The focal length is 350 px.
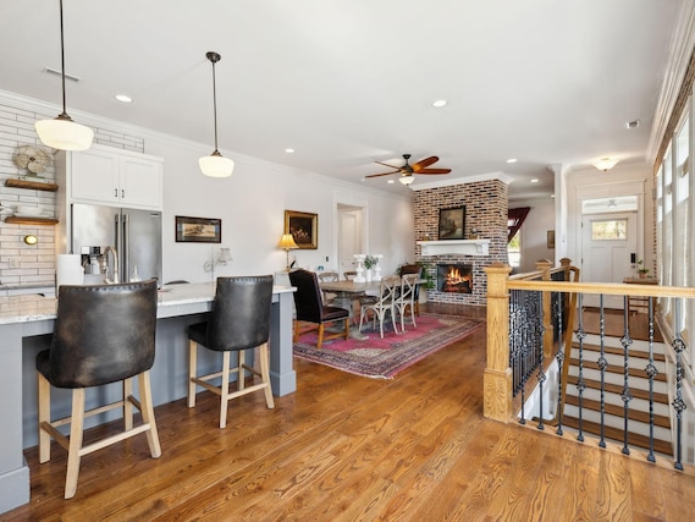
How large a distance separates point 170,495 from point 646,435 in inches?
175

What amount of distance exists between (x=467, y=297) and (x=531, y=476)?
20.0ft

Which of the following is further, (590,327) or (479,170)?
(479,170)

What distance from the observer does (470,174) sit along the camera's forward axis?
7.08m

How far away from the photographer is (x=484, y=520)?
151 centimetres

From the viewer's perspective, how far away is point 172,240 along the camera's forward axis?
4698 millimetres

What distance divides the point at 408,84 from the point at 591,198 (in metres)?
5.28

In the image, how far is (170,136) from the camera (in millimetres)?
4651

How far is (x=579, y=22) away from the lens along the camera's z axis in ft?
8.17

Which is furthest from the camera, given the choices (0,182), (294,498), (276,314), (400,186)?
(400,186)

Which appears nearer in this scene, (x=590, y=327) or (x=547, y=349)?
(x=547, y=349)

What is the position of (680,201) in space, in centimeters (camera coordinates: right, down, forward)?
(320, -58, 342)

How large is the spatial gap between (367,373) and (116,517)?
217 centimetres

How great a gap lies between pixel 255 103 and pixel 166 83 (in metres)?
0.85

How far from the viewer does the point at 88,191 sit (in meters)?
3.57

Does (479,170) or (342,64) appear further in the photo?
(479,170)

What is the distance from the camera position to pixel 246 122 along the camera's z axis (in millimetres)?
4229

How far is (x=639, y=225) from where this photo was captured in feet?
20.7

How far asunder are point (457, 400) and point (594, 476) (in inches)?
40.1

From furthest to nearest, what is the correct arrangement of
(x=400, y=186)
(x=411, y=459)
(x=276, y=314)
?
(x=400, y=186)
(x=276, y=314)
(x=411, y=459)

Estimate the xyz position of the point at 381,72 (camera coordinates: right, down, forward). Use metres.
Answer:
(0.30, -1.67, 3.11)

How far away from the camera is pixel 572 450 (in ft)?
6.71

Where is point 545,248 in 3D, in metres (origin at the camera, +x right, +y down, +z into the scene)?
(5.71, -0.36, 10.21)
